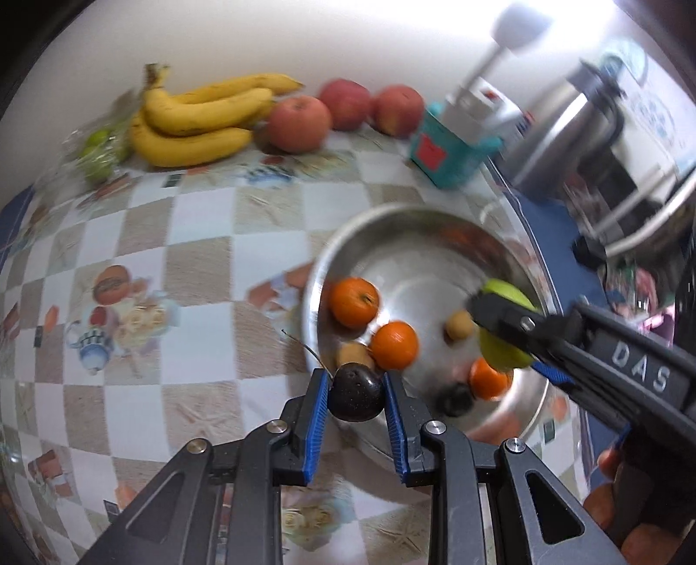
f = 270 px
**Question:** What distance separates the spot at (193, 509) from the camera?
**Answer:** Looks like 4.0 cm.

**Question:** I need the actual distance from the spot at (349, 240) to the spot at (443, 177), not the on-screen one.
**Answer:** About 16.3 cm apart.

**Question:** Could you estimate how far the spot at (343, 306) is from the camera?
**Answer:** 18.1 cm.

